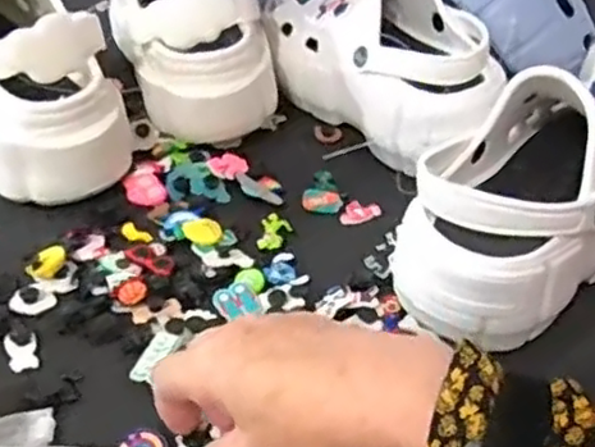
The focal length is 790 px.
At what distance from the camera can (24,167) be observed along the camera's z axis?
528mm

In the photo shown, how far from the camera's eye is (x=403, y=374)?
0.311m

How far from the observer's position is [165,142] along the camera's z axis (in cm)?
61.8

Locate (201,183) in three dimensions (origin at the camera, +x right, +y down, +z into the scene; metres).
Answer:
(-0.069, -0.028, 0.574)

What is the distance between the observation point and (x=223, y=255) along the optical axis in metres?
0.505

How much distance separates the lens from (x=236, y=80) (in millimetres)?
585

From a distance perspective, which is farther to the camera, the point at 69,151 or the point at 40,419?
the point at 69,151

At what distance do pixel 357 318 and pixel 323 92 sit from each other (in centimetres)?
23.2

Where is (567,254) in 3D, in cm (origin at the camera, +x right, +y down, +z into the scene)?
(14.6, 1.7, 42.3)

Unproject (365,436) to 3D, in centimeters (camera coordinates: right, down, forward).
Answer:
(2.7, 8.3, 30.5)

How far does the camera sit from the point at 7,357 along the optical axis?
1.452 feet

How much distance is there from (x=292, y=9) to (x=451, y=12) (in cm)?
13.4

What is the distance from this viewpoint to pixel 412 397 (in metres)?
0.304

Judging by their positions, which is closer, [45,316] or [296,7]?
[45,316]

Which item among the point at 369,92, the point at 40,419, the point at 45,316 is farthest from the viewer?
the point at 369,92

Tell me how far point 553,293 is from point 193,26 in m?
0.324

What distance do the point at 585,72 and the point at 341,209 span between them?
0.225 meters

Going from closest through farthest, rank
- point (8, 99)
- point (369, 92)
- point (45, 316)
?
point (45, 316), point (8, 99), point (369, 92)

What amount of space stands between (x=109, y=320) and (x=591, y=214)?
0.280m

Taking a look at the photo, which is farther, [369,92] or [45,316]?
[369,92]

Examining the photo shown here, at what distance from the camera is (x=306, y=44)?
0.639 metres

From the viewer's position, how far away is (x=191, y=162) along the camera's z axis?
1.938ft

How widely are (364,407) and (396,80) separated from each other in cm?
30.8
